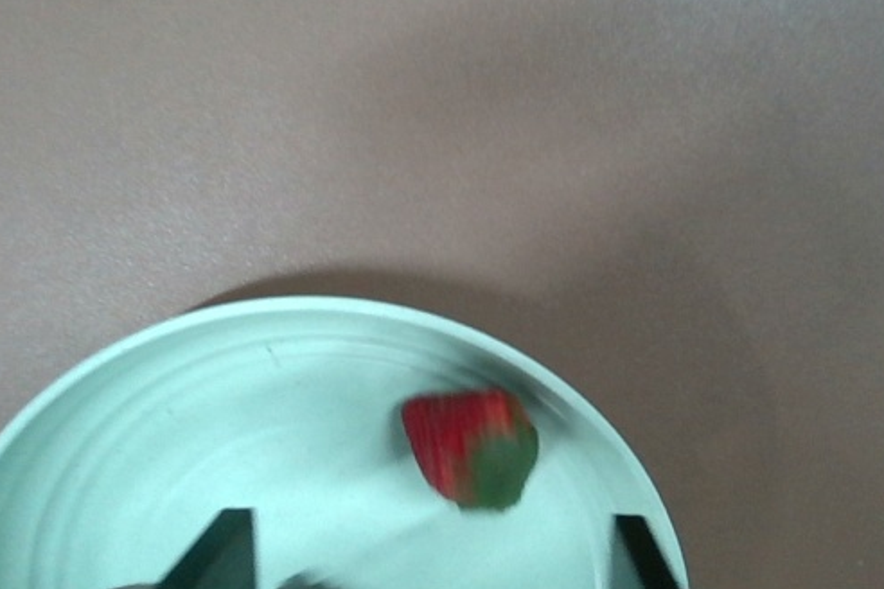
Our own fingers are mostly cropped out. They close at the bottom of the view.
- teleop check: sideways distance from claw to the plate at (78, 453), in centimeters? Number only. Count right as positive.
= -9.5
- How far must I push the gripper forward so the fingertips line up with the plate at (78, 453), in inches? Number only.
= 0.8
